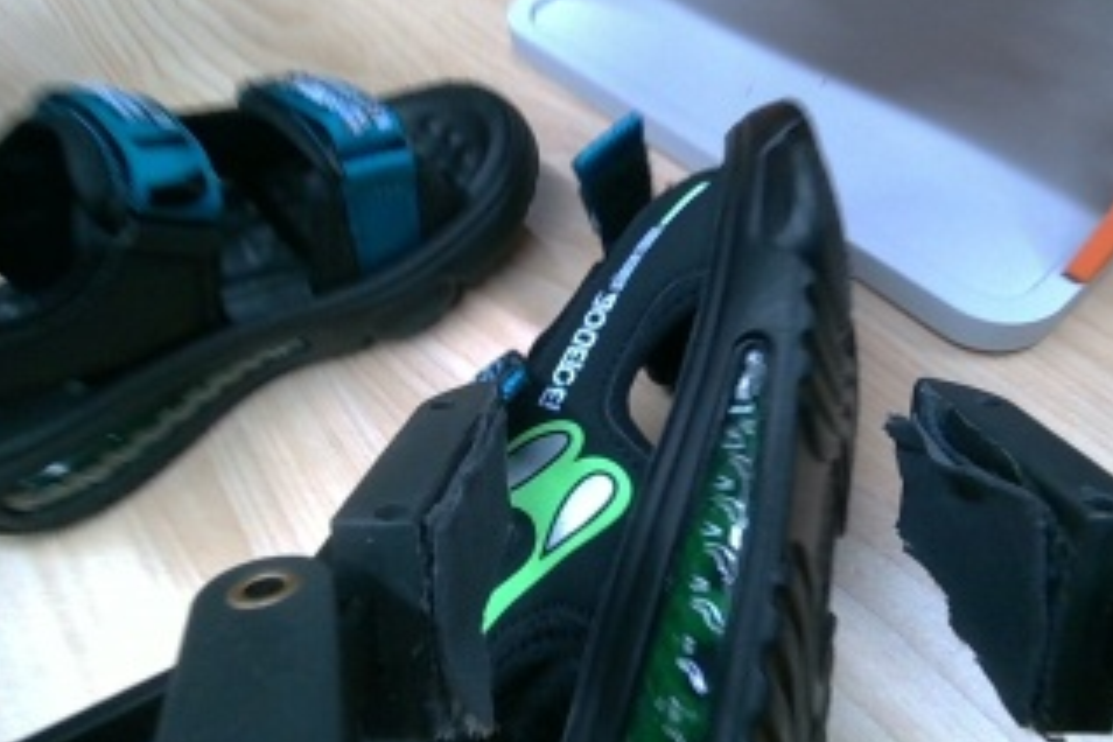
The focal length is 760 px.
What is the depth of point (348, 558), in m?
0.07
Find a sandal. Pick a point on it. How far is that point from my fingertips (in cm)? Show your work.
Where the fingertips would meet: at (703, 422), depth ~ 11.2 cm
Sandal: at (47, 369), depth ~ 17.3 cm
Forward = object depth - fingertip depth = 17.3 - 11.2 = 6.1 cm
Right of the fingertips ~ -14.6 cm
Down from the fingertips ~ -0.8 cm
Straight-line distance = sqrt(forward**2 + right**2 + down**2) = sqrt(6.1**2 + (-14.6)**2 + (-0.8)**2) = 15.8 cm
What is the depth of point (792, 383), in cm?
12.3
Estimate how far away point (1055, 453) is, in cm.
7.9
